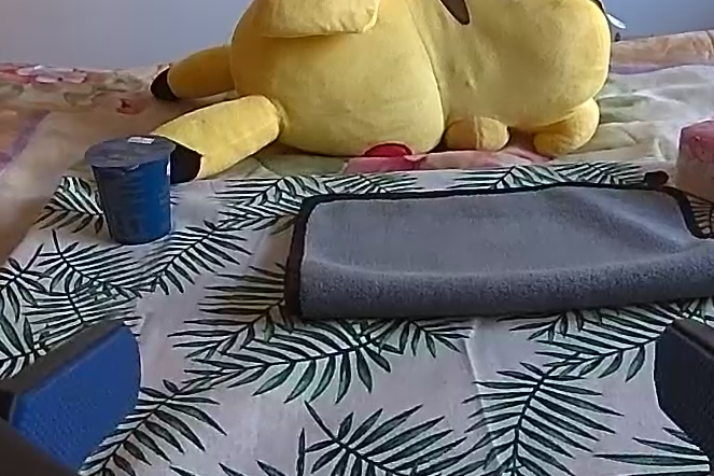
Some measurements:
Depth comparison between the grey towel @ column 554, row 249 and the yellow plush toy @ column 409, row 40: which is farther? yellow plush toy
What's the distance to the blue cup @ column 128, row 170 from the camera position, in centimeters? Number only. 51.5
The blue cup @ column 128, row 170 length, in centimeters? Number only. 7.5
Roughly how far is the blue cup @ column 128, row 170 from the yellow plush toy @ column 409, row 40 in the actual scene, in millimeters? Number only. 302
